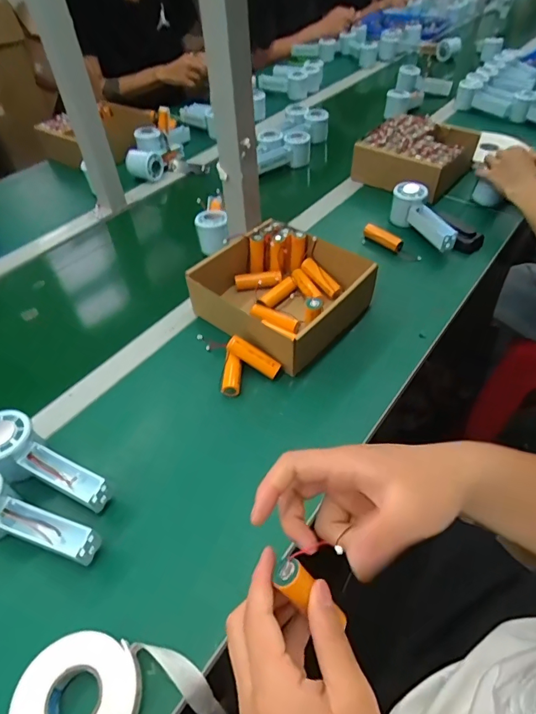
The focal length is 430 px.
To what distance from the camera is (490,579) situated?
46.8 cm

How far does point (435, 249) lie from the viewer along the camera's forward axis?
0.71m

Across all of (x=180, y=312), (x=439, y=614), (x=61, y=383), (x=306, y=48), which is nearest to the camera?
(x=439, y=614)

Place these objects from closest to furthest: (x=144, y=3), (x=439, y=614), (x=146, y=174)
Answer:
(x=439, y=614), (x=146, y=174), (x=144, y=3)

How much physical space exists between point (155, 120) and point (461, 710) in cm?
119.9

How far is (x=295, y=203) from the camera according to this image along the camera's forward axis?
101.3 centimetres

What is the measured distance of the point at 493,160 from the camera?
2.496 ft

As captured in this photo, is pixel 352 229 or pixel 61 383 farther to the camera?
pixel 61 383

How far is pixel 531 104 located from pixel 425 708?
127.8 cm

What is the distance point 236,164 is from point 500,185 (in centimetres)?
47.7

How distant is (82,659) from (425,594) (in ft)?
1.12

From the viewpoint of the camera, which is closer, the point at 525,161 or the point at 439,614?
the point at 439,614

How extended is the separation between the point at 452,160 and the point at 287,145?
0.35 metres

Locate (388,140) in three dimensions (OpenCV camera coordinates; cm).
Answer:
(23.5, -42.1, 83.7)

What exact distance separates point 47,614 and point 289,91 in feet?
4.49

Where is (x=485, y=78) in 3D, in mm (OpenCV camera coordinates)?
(584, -746, 1151)

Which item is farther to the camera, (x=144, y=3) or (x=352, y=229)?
(x=144, y=3)

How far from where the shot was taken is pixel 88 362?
44.81 inches

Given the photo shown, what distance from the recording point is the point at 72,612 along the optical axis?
1.432 feet

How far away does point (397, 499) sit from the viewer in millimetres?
281

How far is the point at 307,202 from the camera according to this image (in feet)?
3.33

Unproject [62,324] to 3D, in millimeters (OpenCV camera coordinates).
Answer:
(-524, -82, 1093)

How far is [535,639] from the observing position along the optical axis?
0.41 metres
